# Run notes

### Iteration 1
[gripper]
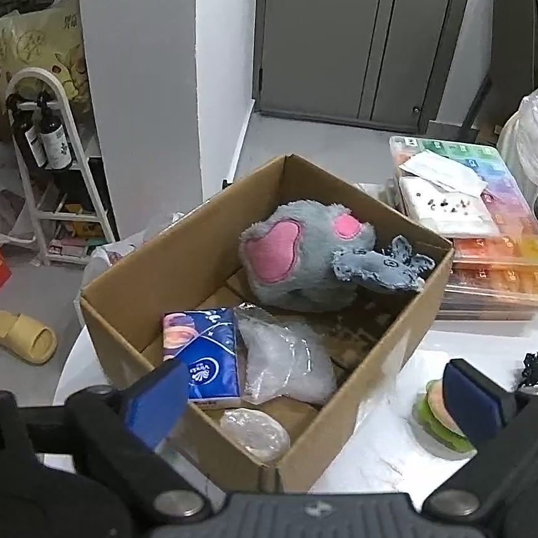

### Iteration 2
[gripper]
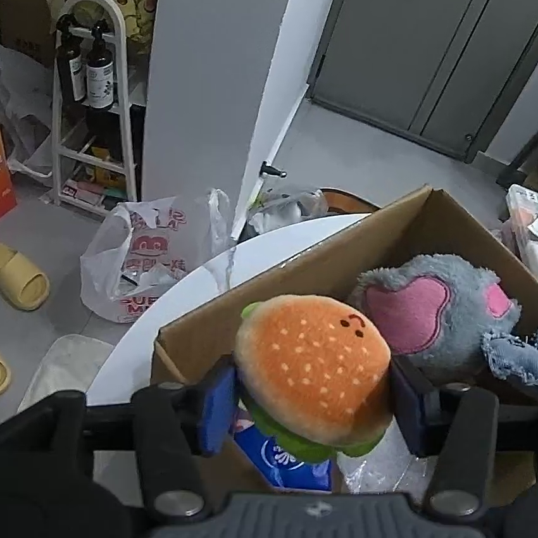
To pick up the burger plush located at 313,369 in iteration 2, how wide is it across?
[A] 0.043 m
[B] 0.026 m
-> A
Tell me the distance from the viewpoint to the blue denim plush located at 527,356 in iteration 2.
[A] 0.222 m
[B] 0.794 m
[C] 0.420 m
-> A
